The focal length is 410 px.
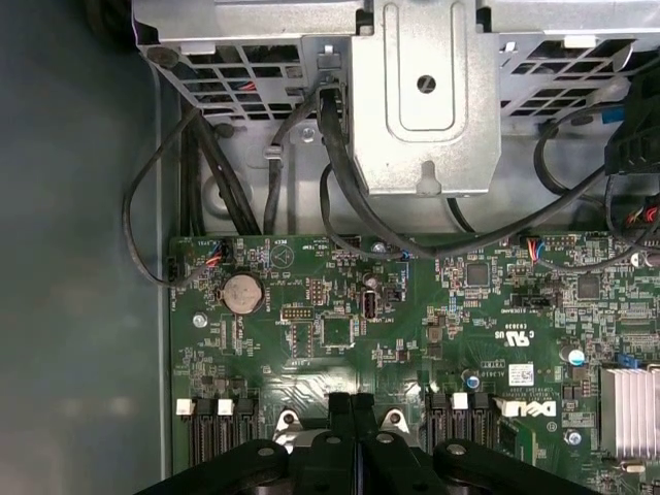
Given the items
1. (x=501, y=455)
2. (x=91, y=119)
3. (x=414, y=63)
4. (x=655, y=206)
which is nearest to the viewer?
(x=501, y=455)

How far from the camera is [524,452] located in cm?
18.4

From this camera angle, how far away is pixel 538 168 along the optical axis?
0.201m

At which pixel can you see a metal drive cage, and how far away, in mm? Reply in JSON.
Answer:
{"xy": [423, 93], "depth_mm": 133}

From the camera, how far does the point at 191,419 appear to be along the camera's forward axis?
0.671ft

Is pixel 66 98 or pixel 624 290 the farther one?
pixel 624 290

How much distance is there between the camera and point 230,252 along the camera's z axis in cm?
21.6

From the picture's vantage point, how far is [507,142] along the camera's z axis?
0.228m

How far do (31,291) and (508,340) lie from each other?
20.8 centimetres

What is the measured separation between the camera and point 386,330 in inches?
8.45

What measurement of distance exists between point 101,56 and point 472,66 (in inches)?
5.52

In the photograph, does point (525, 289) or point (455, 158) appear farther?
point (525, 289)

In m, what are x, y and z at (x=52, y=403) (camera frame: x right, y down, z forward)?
(-0.088, 0.048, 0.129)

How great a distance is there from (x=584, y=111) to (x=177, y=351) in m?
0.239

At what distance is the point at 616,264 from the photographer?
212 millimetres

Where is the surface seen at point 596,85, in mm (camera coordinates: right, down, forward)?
(119, -74, 179)

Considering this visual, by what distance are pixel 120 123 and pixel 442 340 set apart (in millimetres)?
185

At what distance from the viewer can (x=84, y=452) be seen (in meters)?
0.146
